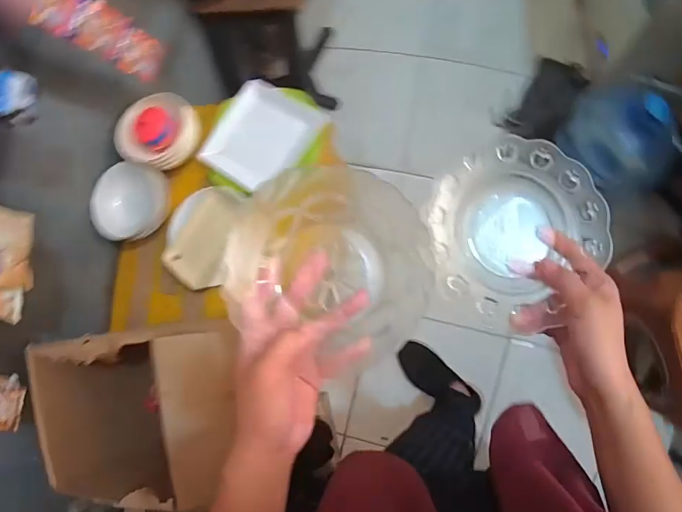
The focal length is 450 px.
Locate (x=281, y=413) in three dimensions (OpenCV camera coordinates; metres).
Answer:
(-0.039, 0.102, 0.279)

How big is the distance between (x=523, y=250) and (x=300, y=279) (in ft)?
0.593

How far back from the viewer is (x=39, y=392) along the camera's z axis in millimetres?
559

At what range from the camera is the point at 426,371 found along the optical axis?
4.002ft

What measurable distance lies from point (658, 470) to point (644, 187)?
39.12 inches

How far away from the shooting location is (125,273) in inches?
38.78

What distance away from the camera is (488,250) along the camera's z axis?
13.51 inches

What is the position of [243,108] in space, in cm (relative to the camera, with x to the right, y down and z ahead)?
(-19.8, -31.2, 88.4)

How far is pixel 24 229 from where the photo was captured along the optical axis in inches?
21.16

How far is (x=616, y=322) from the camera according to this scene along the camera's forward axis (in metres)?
0.286

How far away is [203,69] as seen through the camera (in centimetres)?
113.4

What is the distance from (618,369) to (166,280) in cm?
86.4

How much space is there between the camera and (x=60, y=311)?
863mm

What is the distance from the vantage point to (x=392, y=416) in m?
1.213

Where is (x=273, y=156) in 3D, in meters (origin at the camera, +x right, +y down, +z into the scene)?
(-0.131, -0.197, 0.864)
